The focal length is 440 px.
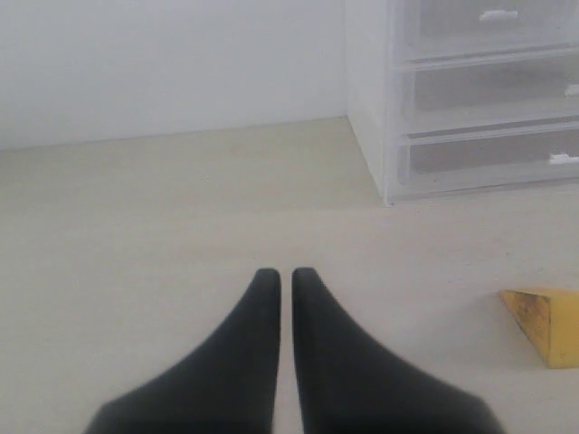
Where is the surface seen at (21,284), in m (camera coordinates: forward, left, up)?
(0.419, 0.248, -0.081)

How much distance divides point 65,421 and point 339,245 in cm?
25.6

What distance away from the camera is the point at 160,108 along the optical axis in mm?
656

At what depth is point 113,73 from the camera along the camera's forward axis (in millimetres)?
626

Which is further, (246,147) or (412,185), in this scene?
(246,147)

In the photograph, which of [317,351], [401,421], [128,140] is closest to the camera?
[401,421]

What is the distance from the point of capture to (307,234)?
445 millimetres

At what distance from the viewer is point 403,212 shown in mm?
463

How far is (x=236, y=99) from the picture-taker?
0.653m

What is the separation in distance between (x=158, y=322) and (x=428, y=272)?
9.03 inches

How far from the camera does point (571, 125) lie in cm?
43.0

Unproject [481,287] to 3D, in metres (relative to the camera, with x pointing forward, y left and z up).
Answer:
(0.365, -0.158, -0.074)

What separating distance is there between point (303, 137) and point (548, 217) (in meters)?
0.322

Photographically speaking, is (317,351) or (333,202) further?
(333,202)

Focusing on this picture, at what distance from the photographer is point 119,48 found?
0.608 metres

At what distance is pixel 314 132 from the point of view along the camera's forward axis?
0.650 meters

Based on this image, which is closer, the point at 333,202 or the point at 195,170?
the point at 333,202

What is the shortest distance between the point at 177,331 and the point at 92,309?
85 mm

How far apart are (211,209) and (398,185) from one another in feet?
0.678

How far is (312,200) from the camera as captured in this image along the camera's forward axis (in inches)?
19.54

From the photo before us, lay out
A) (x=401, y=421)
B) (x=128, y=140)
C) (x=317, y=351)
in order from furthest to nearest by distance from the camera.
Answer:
(x=128, y=140), (x=317, y=351), (x=401, y=421)

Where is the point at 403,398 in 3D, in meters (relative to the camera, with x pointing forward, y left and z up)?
(0.057, -0.015, -0.026)

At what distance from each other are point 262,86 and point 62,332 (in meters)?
0.415
